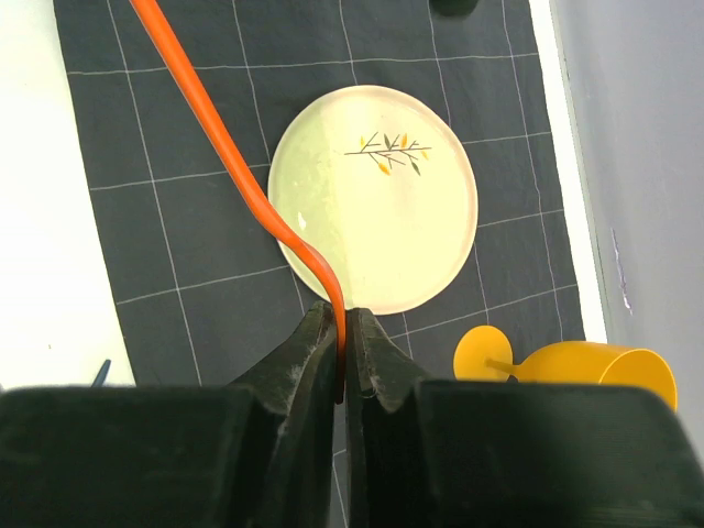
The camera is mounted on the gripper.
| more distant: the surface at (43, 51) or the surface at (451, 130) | surface at (451, 130) |
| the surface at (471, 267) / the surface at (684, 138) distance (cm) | 25.7 |
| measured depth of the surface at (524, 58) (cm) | 47.5 |
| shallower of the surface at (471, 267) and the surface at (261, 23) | surface at (261, 23) |
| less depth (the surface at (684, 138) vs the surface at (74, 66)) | surface at (74, 66) |
